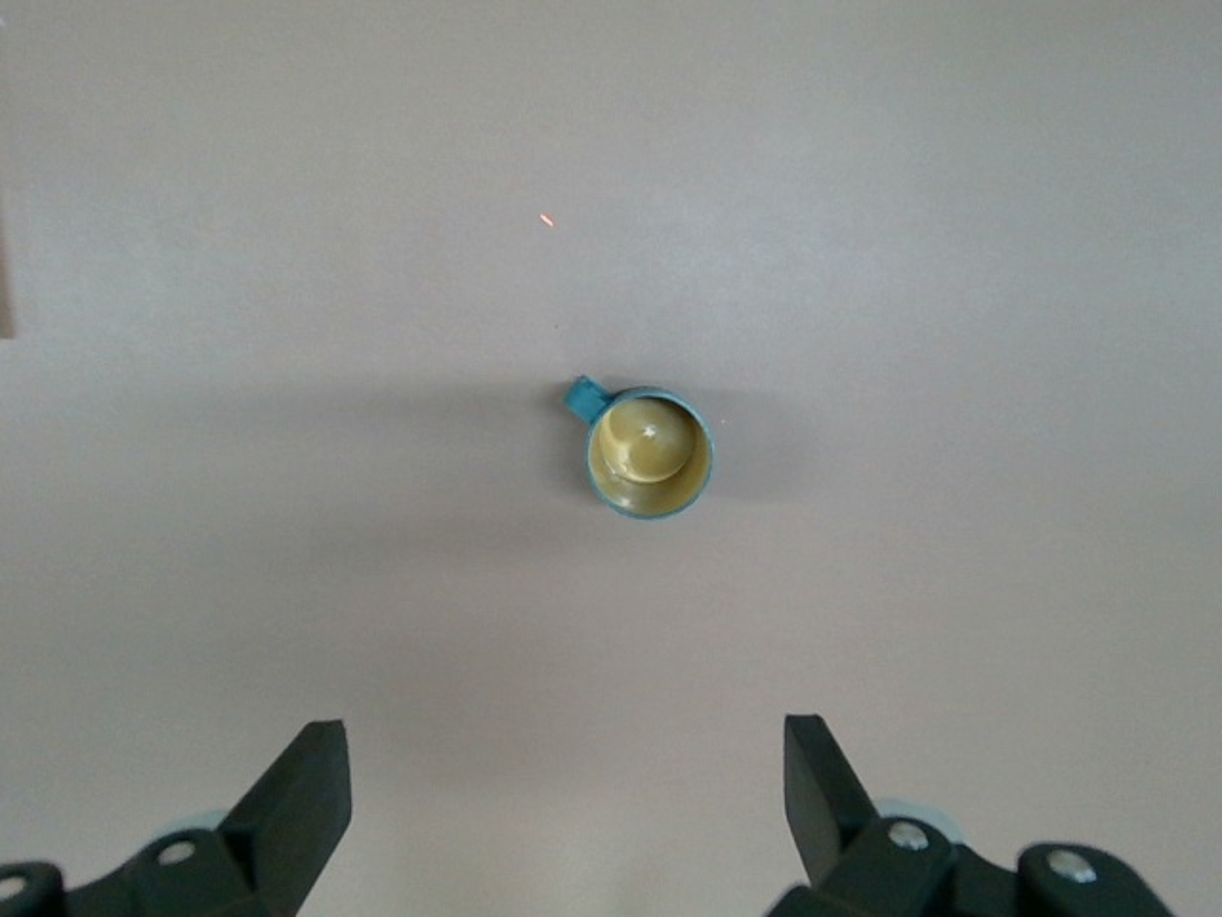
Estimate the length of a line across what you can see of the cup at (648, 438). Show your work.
Actual size ≈ 8.8 cm
Edge pixels: (586, 458), (703, 422)
Size in pixels = √((703 - 586)² + (458 - 422)²) = 122 px
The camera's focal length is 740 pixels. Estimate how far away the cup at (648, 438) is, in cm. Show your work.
Depth = focal length · actual size / size in pixels = 740 · 8.8 / 122 = 53.4 cm
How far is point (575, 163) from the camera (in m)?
0.522
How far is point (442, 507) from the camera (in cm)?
57.0
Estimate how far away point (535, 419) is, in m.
0.557
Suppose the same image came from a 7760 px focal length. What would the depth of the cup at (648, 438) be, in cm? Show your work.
Depth = focal length · actual size / size in pixels = 7760 · 8.8 / 122 = 559.7 cm
